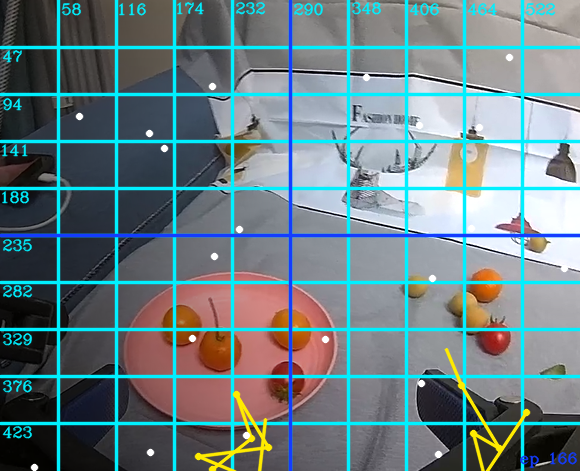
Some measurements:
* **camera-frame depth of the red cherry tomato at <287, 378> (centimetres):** 36.4
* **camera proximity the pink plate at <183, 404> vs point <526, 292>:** pink plate at <183, 404>
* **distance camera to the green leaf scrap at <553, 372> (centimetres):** 38.2
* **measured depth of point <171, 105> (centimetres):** 64.4
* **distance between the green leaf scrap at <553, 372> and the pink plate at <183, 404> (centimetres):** 36.4
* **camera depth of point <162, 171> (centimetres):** 58.6
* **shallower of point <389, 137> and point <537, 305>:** point <537, 305>
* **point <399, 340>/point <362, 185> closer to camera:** point <399, 340>
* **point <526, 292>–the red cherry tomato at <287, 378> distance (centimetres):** 32.2
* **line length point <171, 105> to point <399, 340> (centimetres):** 47.1
